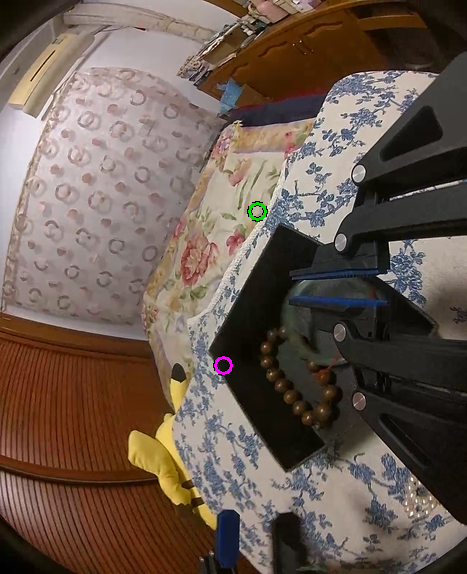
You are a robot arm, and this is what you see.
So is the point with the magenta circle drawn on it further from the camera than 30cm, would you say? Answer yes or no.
no
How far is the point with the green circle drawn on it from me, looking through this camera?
The camera is 72.6cm from the point with the green circle drawn on it.
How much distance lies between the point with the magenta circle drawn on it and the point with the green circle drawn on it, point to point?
It comes to 63.9cm.
